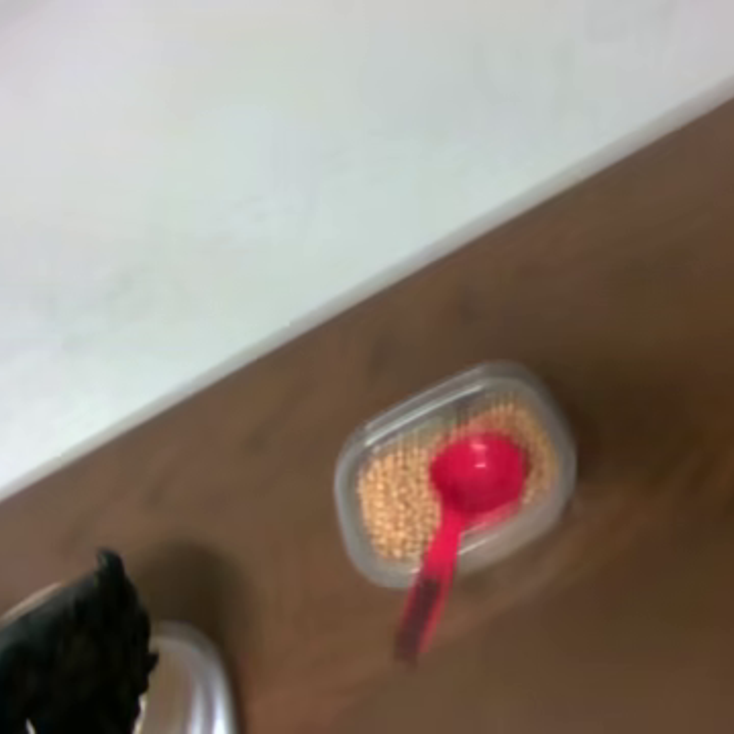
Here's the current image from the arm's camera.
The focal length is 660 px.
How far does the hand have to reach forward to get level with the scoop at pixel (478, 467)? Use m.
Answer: 0.311 m
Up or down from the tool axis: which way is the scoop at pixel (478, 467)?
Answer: down
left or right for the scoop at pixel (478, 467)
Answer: right
